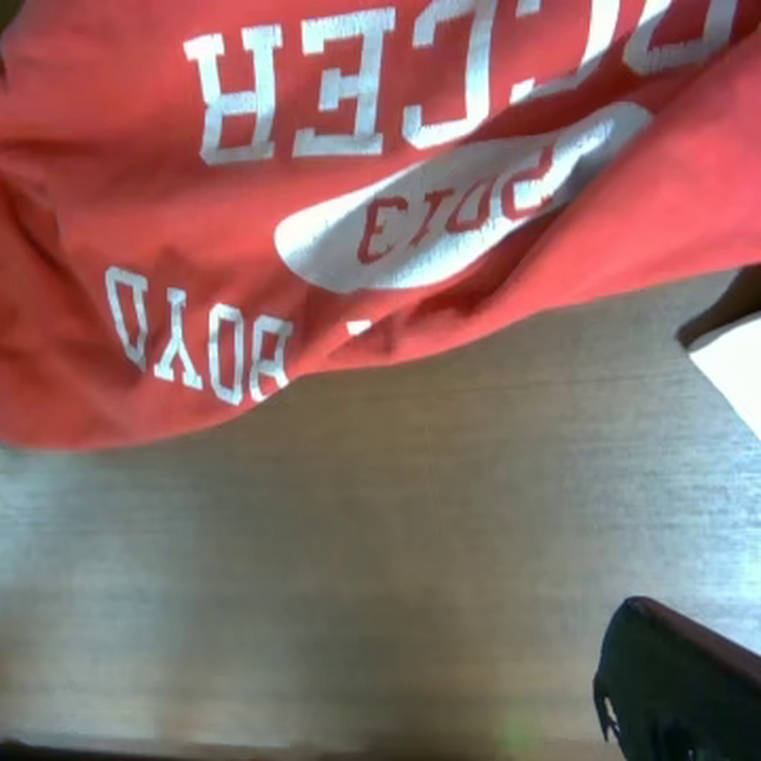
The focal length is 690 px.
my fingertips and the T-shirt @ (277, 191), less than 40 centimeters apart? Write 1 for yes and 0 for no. 1
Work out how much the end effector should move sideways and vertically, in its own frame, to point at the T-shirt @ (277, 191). left 0.4 centimeters, then up 2.5 centimeters
